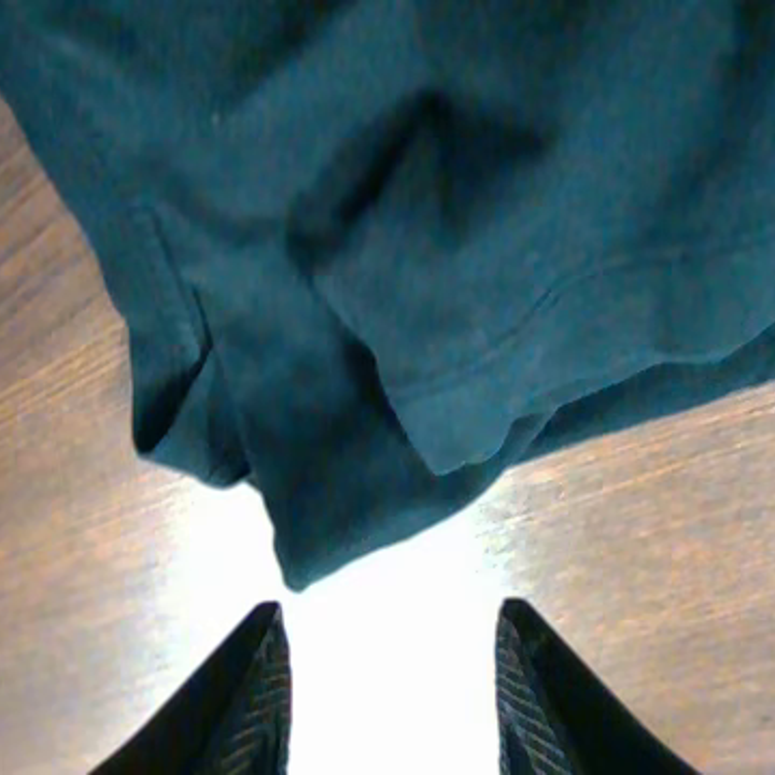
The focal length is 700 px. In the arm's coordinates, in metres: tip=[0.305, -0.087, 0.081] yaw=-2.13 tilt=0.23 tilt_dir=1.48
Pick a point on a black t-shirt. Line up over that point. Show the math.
Black t-shirt: pixel (526, 196)
Spot straight below the gripper: (457, 389)
Gap right in the picture ≈ 0.009 m
Gap up in the picture ≈ 0.041 m
Picture right, in the arm's axes = (cos(yaw), sin(yaw)) = (cos(-2.13), sin(-2.13)) = (-0.531, -0.848)
Picture up, in the arm's axes = (-sin(yaw), cos(yaw)) = (0.848, -0.531)
Move = gap right * picture right + gap up * picture up = 0.009 * (-0.531, -0.848) + 0.041 * (0.848, -0.531) = (0.030, -0.029) m
New position = tip + move = (0.305, -0.087) + (0.030, -0.029) = (0.335, -0.116) m
Distance to move = sqrt(0.030^2 + (-0.029)^2) = 0.042 m
Lined up already (within 0.02 m)? 0.042 >= 0.02, so no
